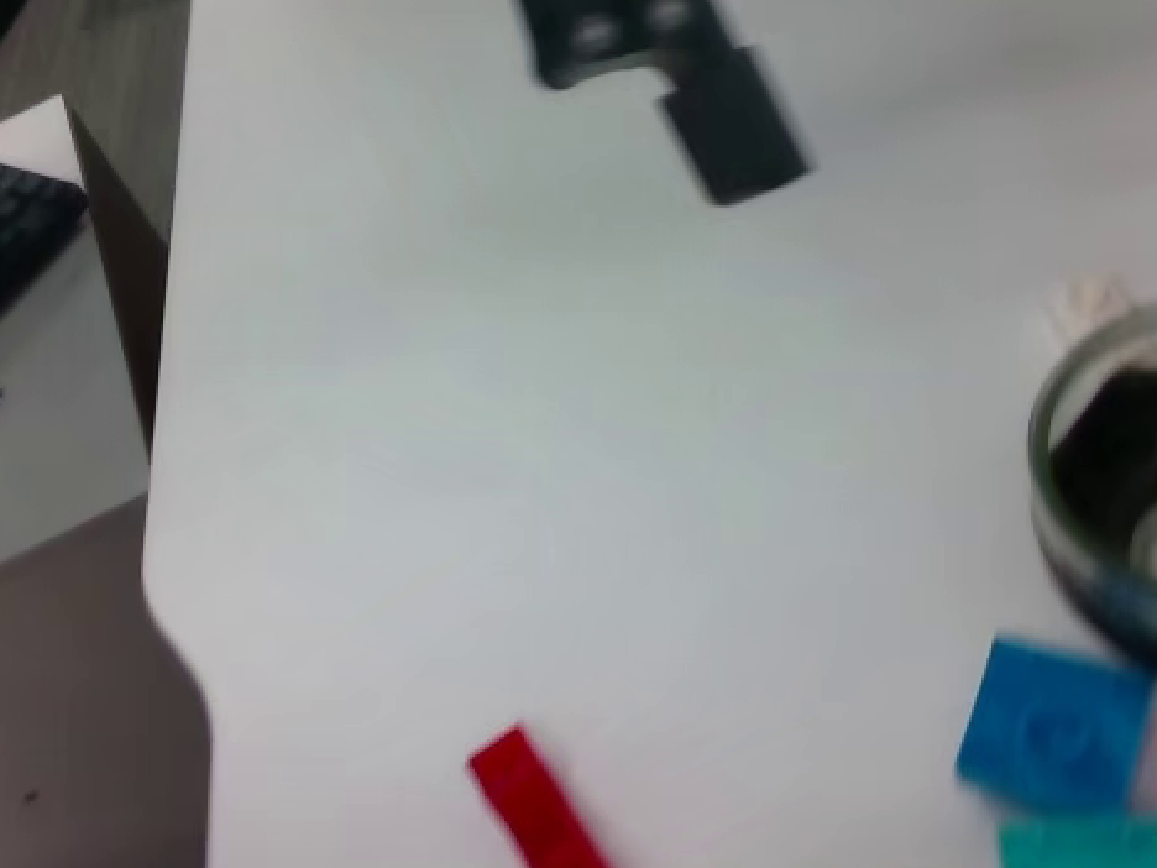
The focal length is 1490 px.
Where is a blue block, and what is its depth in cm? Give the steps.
Position in the image: (1056, 728)
Edge pixels: (1035, 810), (1073, 657)
Size in pixels = sqrt((1073 - 1035)**2 + (810 - 657)**2) = 158 px
Real size ~ 3.3 cm
Depth = focal length * real size / size in pixels = 1490 * 3.3 / 158 = 31.1 cm
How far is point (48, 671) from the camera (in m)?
0.78
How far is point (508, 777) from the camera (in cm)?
33.6
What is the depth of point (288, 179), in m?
0.51
